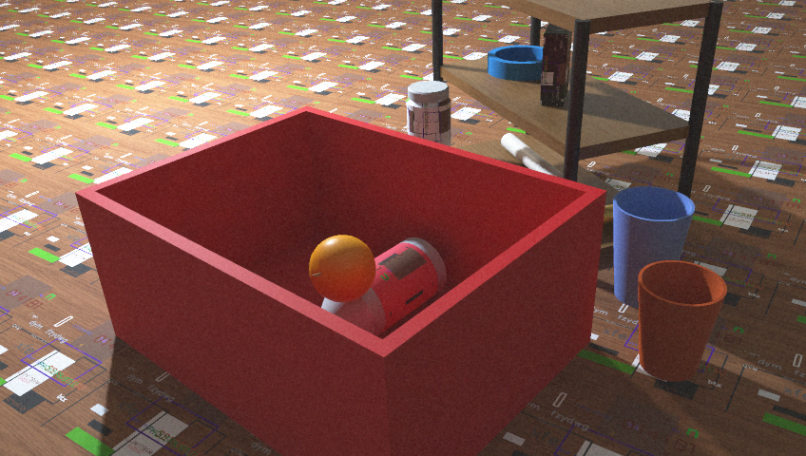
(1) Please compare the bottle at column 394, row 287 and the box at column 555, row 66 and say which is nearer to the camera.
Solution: The bottle sits closer.
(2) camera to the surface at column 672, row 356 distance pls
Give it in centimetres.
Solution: Roughly 66.2 cm from the viewpoint.
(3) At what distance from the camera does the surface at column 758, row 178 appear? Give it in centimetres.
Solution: The depth is 105.2 cm.
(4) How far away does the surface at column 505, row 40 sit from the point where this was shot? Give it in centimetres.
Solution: 177.9 cm from the camera.
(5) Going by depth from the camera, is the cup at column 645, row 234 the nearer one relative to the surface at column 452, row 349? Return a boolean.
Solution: false
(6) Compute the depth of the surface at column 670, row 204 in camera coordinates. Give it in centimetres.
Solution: Depth: 77.9 cm.
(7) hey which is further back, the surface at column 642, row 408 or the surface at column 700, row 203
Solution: Farther: the surface at column 700, row 203
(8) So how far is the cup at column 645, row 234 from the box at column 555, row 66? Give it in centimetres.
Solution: That's roughly 26.0 cm.
